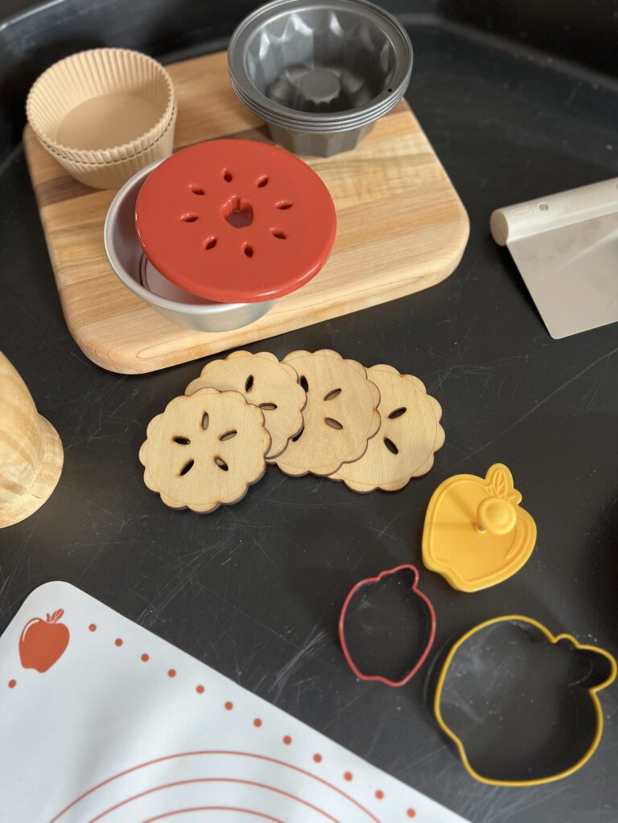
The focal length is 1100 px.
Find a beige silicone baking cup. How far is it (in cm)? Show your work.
Pixel: (95, 87)
Endpoints: (26, 111), (172, 87)
Size in the image = sqrt((172 - 26)**2 + (111 - 87)**2) = 148 px
Physical size ~ 8.2 cm
Depth = focal length * physical size / size in the image = 1100 * 8.2 / 148 = 60.9 cm
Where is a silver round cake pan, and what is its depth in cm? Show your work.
Pixel: (156, 281)
Endpoints: (108, 210), (224, 331)
Size in the image = sqrt((224 - 108)**2 + (331 - 210)**2) = 168 px
Physical size ~ 8.4 cm
Depth = focal length * physical size / size in the image = 1100 * 8.4 / 168 = 55.0 cm
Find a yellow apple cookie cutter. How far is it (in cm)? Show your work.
Pixel: (477, 529)
Endpoints: (460, 590), (496, 464)
Size in the image = sqrt((496 - 460)**2 + (590 - 464)**2) = 131 px
Physical size ~ 6.5 cm
Depth = focal length * physical size / size in the image = 1100 * 6.5 / 131 = 54.6 cm
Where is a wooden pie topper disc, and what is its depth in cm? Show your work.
Pixel: (205, 449)
Endpoints: (149, 487), (261, 413)
Size in the image = sqrt((261 - 149)**2 + (487 - 413)**2) = 134 px
Physical size ~ 6.8 cm
Depth = focal length * physical size / size in the image = 1100 * 6.8 / 134 = 55.8 cm
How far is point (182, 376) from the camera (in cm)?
58.5
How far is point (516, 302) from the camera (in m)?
0.602
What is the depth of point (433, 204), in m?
0.602
